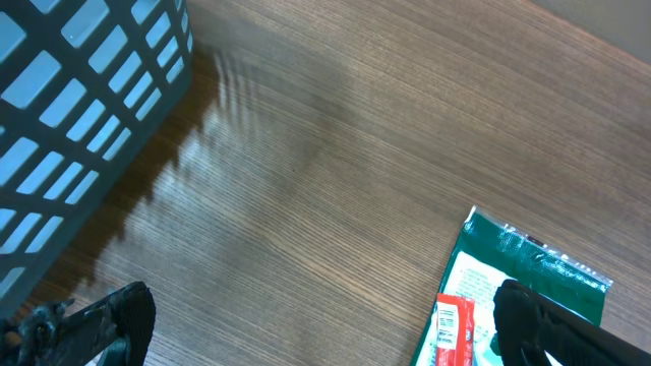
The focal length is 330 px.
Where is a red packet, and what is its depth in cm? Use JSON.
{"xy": [455, 308], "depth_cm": 27.6}
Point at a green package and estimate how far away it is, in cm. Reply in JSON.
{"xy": [498, 254], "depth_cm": 29.3}
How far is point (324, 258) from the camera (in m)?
0.280
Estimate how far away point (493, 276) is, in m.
0.287
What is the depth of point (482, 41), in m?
0.359
